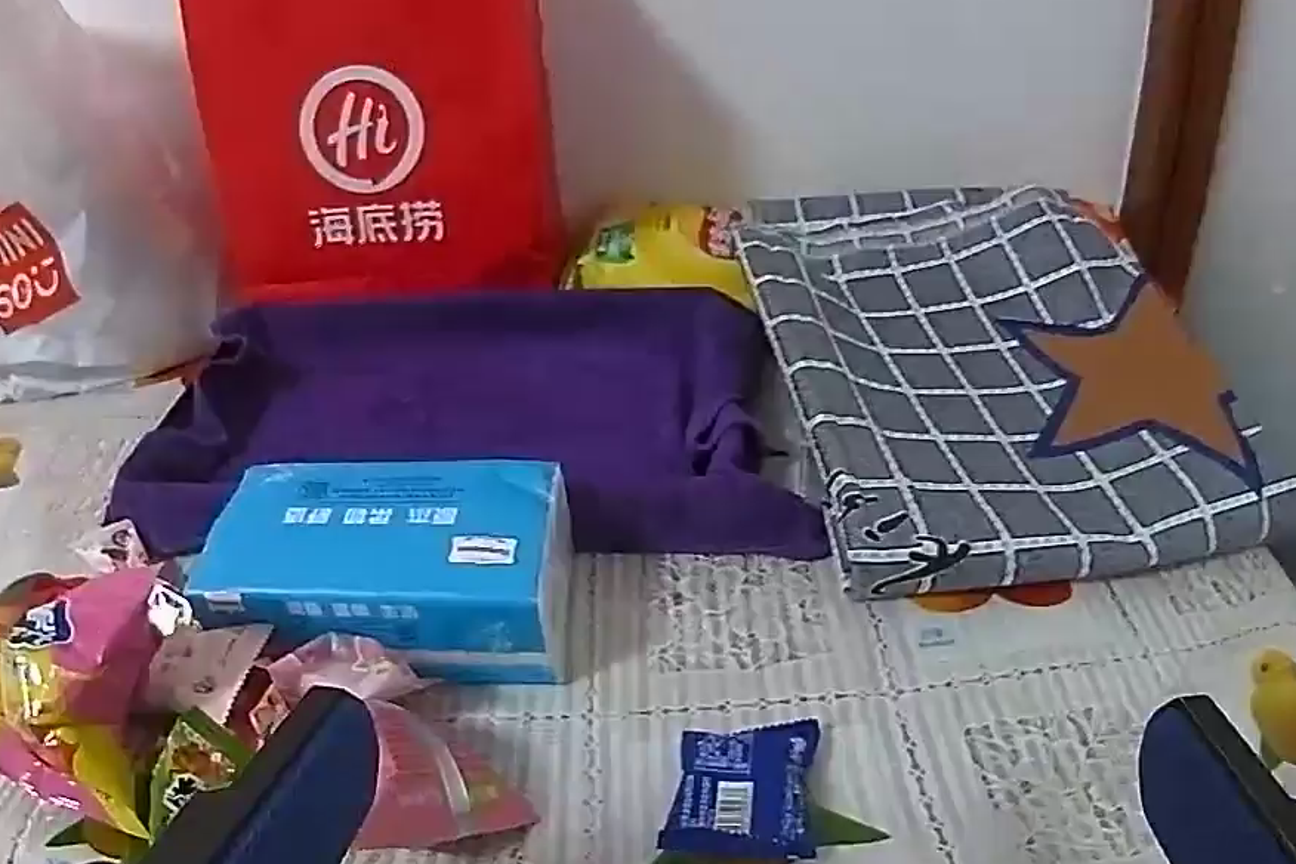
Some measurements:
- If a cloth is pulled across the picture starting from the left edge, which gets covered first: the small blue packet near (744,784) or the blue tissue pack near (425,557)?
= the blue tissue pack
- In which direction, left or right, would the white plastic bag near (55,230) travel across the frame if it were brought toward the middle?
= right
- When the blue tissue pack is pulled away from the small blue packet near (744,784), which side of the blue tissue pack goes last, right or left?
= right
